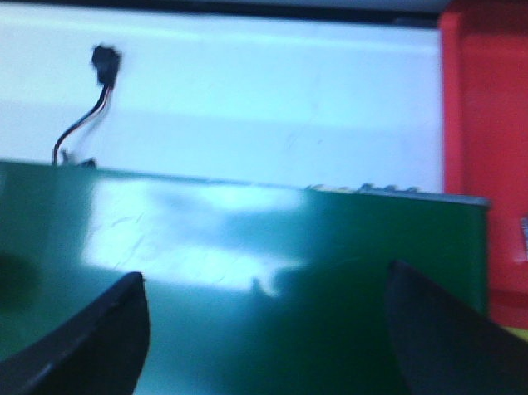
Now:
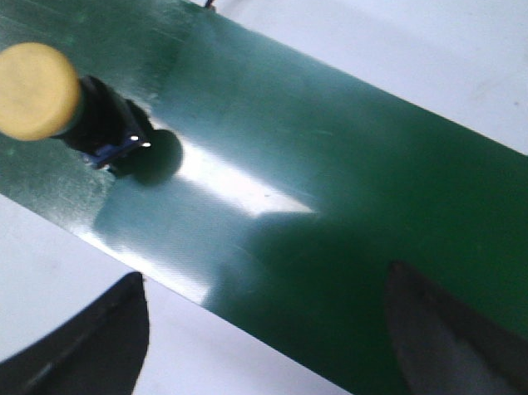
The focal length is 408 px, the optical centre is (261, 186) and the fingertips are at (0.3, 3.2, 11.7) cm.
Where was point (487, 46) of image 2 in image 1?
[283, 106]
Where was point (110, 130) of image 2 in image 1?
out of view
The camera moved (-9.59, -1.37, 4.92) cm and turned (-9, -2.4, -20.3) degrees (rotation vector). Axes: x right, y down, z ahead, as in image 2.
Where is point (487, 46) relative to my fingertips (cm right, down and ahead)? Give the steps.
In image 1: (283, 106)
Lens distortion: small
Without the rotation = (283, 106) rotated by (9, 2.4, 20.3) degrees = (340, 54)
Disparity in x = 340 − 487 = -147 px
Pixels from centre = 340 − 261 = 79 px
Depth = (focal length × move right − pixels from centre × move ahead) / disparity = (408 × (-9.59) − 79 × 4.92) / (-147) = (-3912.72 − 388.68) / (-147) = -4301.4 / (-147) = 29.3 cm
Right of the camera ≈ 16.0 cm
Down from the camera ≈ -9.9 cm
Offset = (right, down, depth) − fingertips = (16.0, -9.9, 29.3) − (0.3, 3.2, 11.7) = (15.7, -13.1, 17.6) cm
Is that point where the fingertips would close? no
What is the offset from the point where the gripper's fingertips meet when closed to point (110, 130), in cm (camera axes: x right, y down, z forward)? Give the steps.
In image 1: out of view, so can't triangulate
Depth by eye ≈ 18.1 cm
Right of the camera = (x − centre x) × depth / focal length = (110 − 261) × 18.1 / 408 = -6.7 cm
Down from the camera = (y − centre y) × depth / focal length = (130 − 186) × 18.1 / 408 = -2.5 cm
Offset = (right, down, depth) − fingertips = (-6.7, -2.5, 18.1) − (0.3, 3.2, 11.7) = (-7.0, -5.7, 6.4) cm
Is that point where the fingertips would close? no
